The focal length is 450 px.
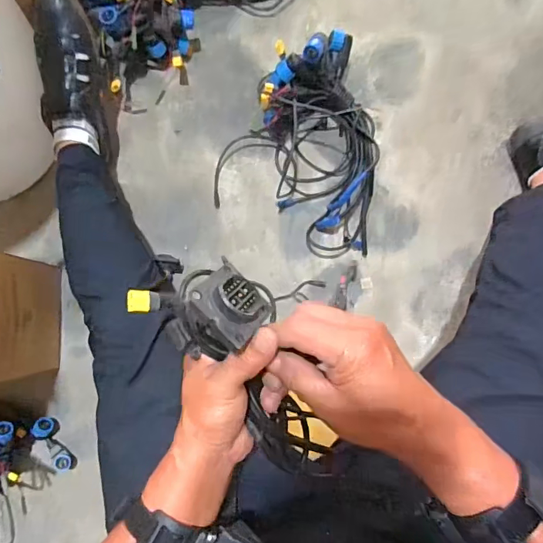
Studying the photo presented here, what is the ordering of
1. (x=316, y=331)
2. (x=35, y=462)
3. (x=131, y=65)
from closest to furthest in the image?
(x=316, y=331) < (x=35, y=462) < (x=131, y=65)

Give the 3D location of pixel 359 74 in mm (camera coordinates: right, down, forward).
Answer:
(155, -352, 894)

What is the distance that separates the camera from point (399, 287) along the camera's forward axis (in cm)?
82.9

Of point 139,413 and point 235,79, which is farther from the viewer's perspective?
point 235,79

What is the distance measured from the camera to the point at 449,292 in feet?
2.719

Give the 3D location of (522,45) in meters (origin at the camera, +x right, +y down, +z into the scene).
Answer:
(0.428, -0.381, 0.874)

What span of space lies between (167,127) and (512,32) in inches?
24.70

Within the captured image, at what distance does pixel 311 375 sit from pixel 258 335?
0.048 meters

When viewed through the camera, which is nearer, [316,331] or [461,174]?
[316,331]

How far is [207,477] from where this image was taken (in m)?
0.325

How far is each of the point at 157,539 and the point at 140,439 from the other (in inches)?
8.22

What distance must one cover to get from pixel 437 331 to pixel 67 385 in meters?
0.686

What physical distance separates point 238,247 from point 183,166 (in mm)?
186

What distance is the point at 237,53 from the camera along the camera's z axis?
89.8 centimetres

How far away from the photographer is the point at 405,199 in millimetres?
845

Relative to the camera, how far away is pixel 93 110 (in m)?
0.749

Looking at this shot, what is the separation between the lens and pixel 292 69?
780 millimetres

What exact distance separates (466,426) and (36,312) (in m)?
0.644

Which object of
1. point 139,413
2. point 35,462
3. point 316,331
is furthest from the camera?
point 35,462

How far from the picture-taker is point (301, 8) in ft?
2.948

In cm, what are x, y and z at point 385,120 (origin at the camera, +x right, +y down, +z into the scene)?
(20.1, -26.6, 88.1)

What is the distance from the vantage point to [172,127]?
864mm

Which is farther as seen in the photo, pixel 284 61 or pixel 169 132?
pixel 169 132
